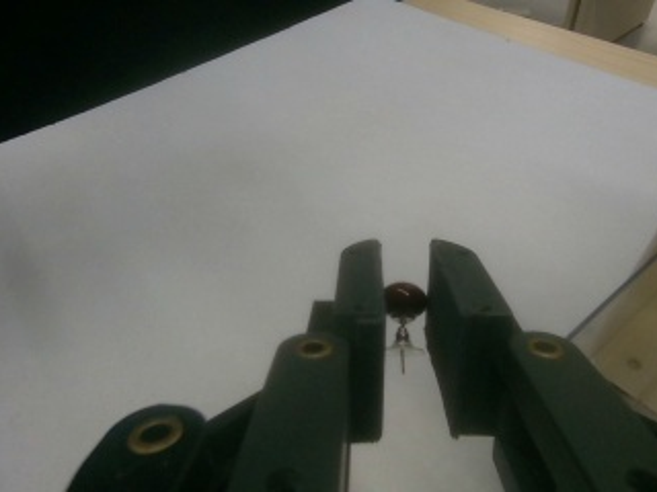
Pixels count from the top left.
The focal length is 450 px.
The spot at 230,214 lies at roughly 299 mm from the camera.
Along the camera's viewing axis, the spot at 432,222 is 270 mm out.
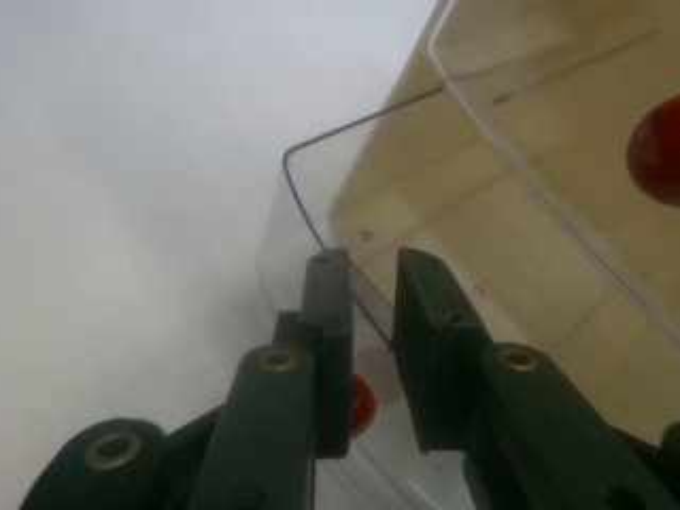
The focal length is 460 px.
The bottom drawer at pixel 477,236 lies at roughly 220 mm from the camera.
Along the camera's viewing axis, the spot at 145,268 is 178 mm out.
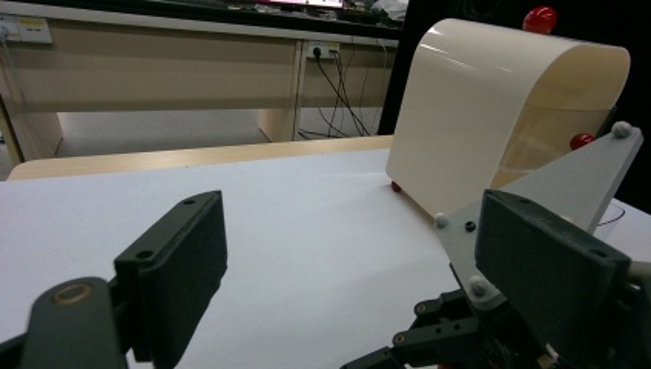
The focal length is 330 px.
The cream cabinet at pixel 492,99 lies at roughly 285 mm from the camera.
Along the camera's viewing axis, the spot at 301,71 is 1790 mm out.
